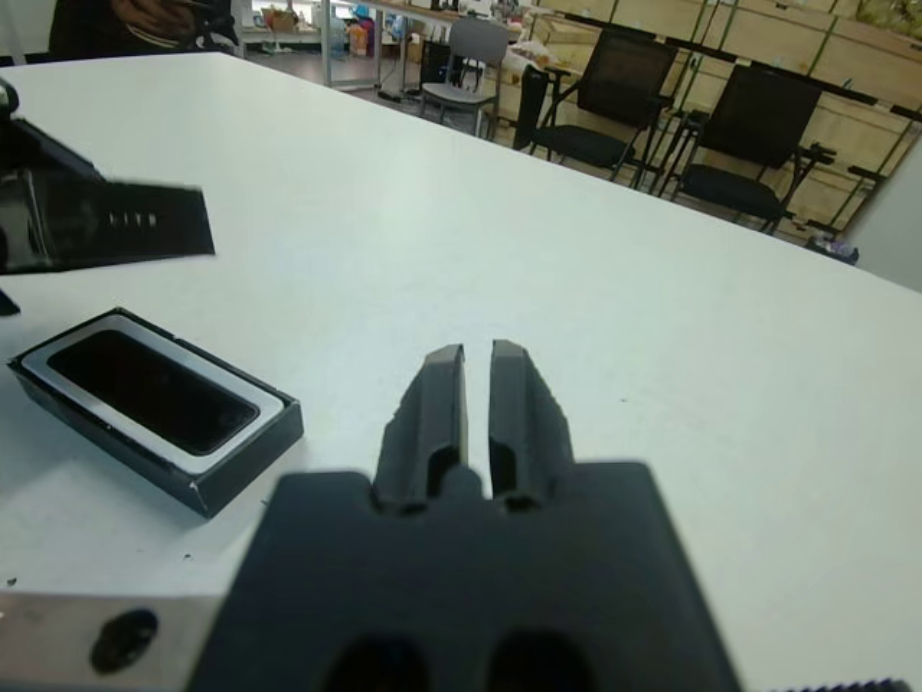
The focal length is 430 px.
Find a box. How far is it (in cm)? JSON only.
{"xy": [203, 479], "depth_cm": 14.3}
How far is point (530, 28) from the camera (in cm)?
234.3
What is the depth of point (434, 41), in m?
2.923
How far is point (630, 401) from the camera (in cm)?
24.6
